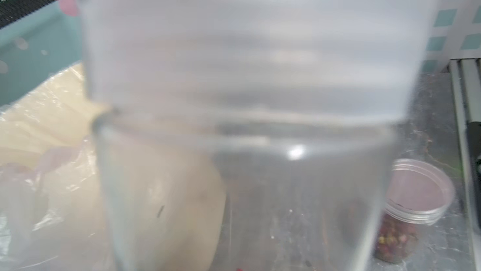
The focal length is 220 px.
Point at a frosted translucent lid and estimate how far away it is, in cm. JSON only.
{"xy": [421, 190], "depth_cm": 22.3}
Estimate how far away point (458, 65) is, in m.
0.498
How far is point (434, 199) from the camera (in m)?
0.216
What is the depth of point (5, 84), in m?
0.429
